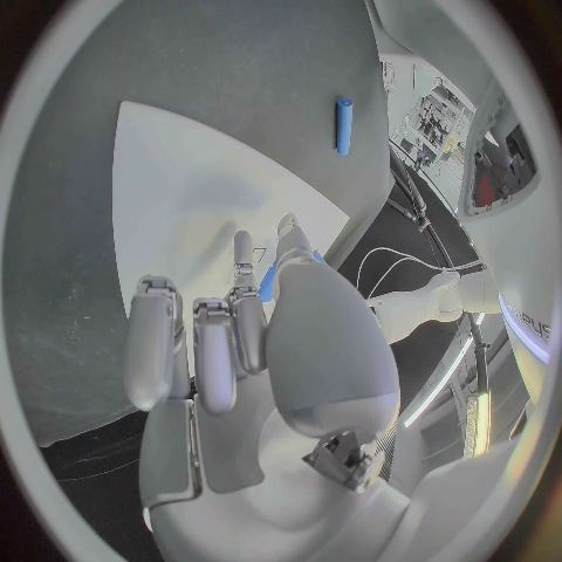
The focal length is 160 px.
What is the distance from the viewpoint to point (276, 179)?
13.1 centimetres

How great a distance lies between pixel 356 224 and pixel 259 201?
392 millimetres

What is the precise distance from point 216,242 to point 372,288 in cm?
72.2

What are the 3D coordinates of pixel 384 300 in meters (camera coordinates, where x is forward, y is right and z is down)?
(0.366, 0.294, 0.044)

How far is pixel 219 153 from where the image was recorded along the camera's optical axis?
8.5 centimetres

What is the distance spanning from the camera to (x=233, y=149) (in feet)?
0.29

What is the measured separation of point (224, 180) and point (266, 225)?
0.07m

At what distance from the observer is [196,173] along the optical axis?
0.08 metres

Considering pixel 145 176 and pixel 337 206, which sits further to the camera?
pixel 337 206

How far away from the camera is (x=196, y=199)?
0.10 metres

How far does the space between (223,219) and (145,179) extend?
0.07 m

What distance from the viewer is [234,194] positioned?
0.11m

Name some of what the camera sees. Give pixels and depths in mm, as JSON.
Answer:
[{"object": "bar", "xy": [345, 124], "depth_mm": 117}]

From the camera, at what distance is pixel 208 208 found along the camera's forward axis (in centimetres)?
10.7

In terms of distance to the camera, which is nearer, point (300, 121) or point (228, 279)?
point (300, 121)

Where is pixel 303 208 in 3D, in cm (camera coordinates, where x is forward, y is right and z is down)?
(18.8, 3.5, -7.1)

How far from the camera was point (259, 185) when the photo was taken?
12.3 cm

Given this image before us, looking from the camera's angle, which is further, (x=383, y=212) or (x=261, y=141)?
(x=383, y=212)
